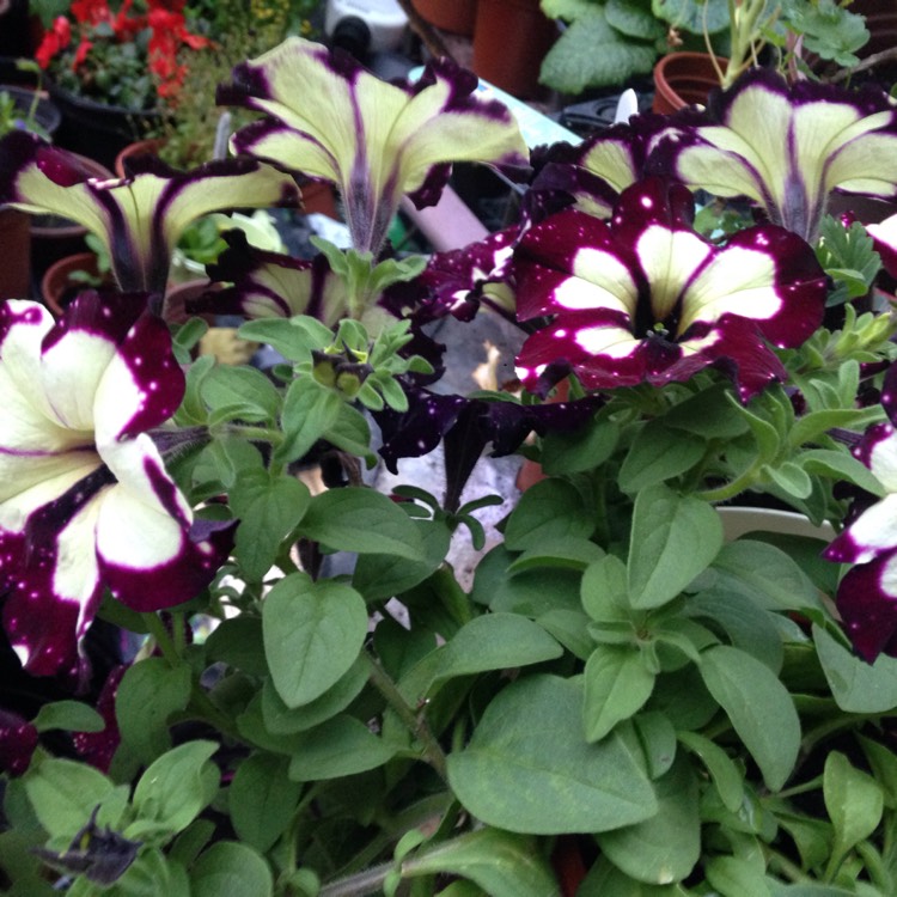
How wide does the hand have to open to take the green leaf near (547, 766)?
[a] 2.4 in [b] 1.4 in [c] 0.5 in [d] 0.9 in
[b] 1.4 in
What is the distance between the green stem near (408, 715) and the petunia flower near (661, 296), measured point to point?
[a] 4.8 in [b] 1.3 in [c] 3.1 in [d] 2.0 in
[a] 4.8 in
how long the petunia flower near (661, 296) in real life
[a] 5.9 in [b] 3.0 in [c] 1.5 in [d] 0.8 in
[b] 3.0 in
